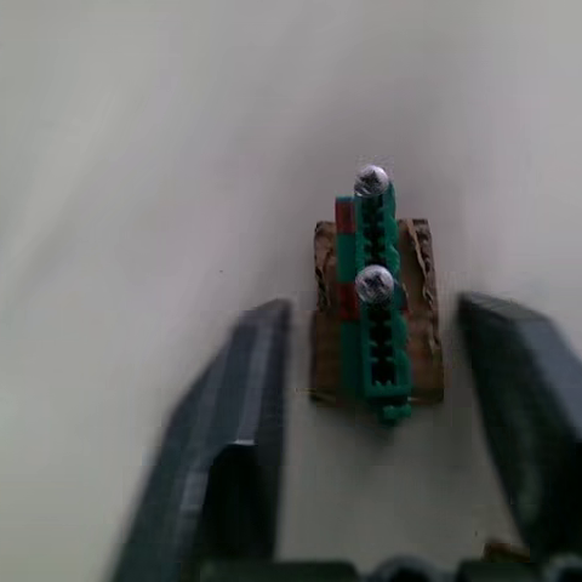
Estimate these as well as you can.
Side to side, the width of the small green screw holder is about 12 millimetres.
In real life, the small green screw holder is about 47 millimetres long.
The depth of the small green screw holder is 84 millimetres.
